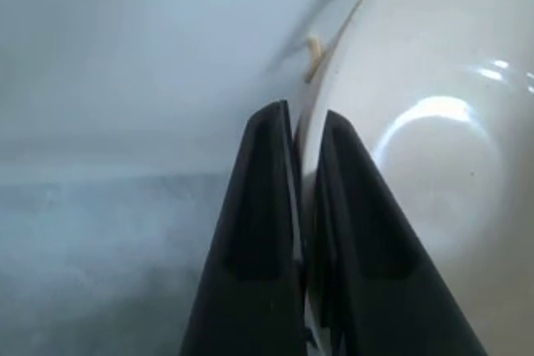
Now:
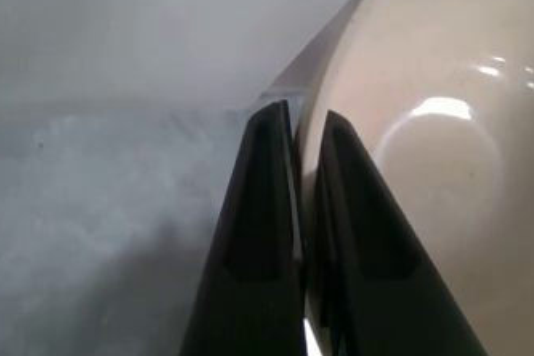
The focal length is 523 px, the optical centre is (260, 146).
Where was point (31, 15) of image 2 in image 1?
[57, 122]
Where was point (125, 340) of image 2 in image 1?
out of view
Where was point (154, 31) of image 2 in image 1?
[145, 127]
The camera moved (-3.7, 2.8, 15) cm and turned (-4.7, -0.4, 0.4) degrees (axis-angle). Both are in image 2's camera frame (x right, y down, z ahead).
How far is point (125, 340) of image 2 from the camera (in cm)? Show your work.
Match in image 1: out of view, so can't triangulate
Estimated depth ≈ 73.5 cm
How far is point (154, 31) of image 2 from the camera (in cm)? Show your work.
Match in image 1: (145, 127)
Lens distortion: small
With the camera's turn undone = (145, 127) rotated by (4.7, 0.4, -0.4) degrees = (148, 85)
Shift in y = 85 - 31 = 54 px
Pixels from centre = 85 - 146 = -61 px
Depth = (focal length × move down - pixels from centre × move ahead) / shift = (523 × 2.8 - (-61) × 15) / 54 = (1464.4 - (-915)) / 54 = 2379.4 / 54 = 44.1 cm
